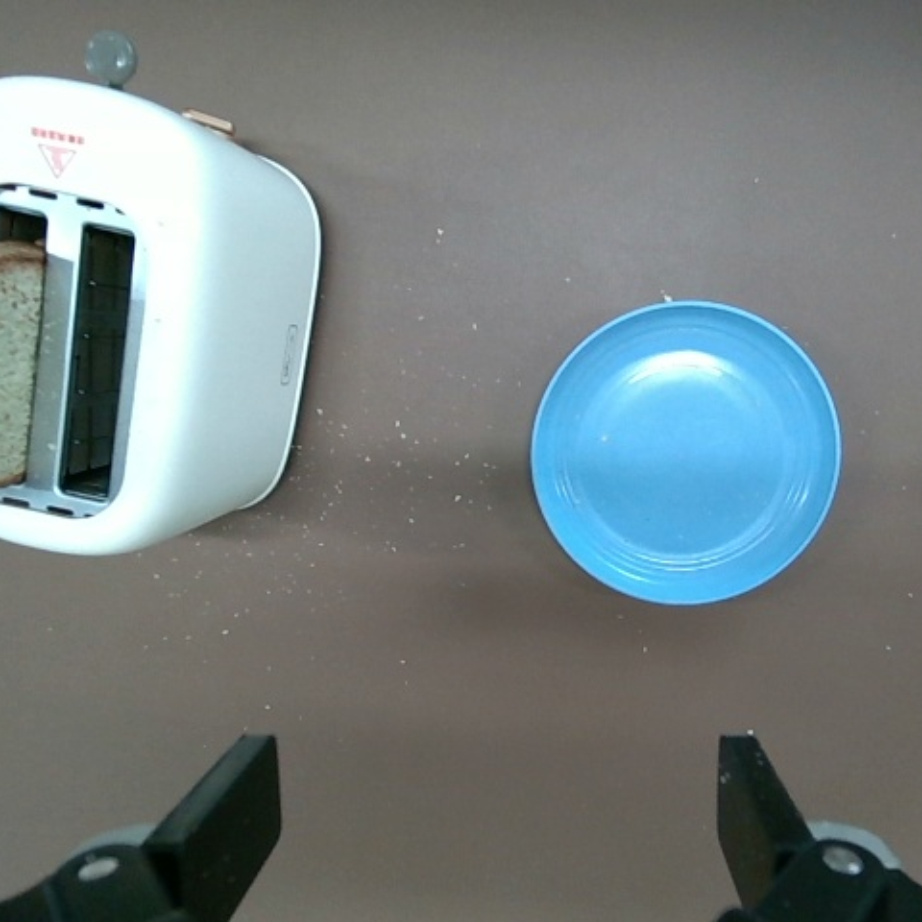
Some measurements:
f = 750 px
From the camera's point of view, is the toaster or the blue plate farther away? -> Between the blue plate and the toaster, the object deeper in the scene is the blue plate.
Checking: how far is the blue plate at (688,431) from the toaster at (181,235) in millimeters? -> The 3D distance between the blue plate at (688,431) and the toaster at (181,235) comes to 316 millimeters.
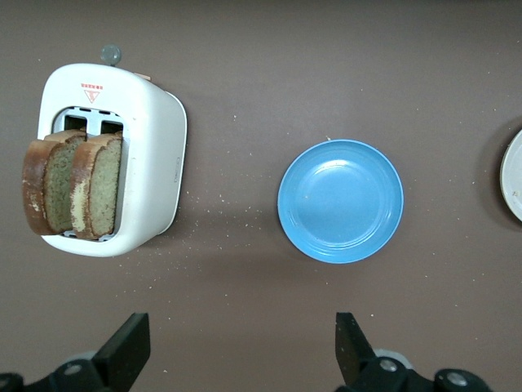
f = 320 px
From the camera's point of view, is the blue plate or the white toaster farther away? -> Between the white toaster and the blue plate, the object deeper in the scene is the blue plate.
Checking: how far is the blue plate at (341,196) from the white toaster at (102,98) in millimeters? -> The 3D distance between the blue plate at (341,196) and the white toaster at (102,98) comes to 365 millimeters.
